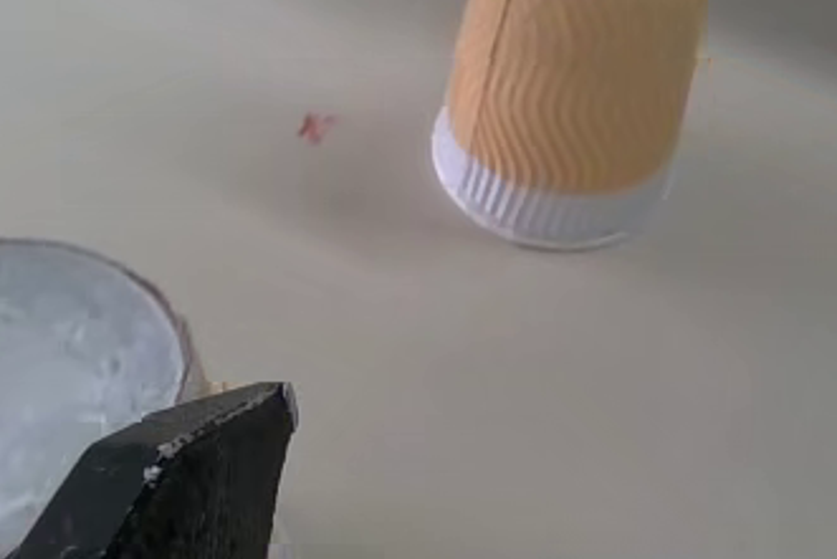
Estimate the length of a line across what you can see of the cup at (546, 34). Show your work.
Physical size ≈ 5.8 cm
Opposite edges: (466, 14), (694, 71)
Size in the image = sqrt((694 - 466)^2 + (71 - 14)^2) = 235 px
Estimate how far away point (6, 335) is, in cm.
13.6
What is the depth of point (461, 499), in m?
0.228
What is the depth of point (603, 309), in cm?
26.6
